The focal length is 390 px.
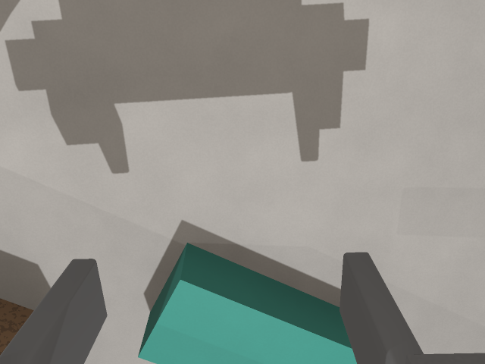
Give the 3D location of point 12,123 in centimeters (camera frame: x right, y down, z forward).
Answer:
(-9.8, -2.5, 16.4)

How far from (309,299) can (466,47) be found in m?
0.135

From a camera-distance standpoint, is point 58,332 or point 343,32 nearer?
point 58,332

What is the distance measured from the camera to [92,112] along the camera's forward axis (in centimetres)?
16.3

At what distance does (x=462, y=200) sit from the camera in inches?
7.29

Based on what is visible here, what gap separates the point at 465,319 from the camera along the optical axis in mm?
212

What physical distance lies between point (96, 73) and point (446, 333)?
8.79 inches

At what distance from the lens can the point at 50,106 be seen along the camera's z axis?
162 mm

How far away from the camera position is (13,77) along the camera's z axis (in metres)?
0.157

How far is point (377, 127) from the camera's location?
6.71 inches

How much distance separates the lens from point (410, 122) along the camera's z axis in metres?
0.170

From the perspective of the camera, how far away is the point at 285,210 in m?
0.183

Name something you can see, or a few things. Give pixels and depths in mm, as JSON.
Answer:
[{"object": "block", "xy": [239, 319], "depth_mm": 168}]

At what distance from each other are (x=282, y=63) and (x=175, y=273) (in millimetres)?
105

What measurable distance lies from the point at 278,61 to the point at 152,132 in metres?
0.061

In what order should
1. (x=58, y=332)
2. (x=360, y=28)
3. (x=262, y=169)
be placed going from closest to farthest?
(x=58, y=332) → (x=360, y=28) → (x=262, y=169)

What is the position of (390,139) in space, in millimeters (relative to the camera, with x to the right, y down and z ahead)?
(66, -19, 173)
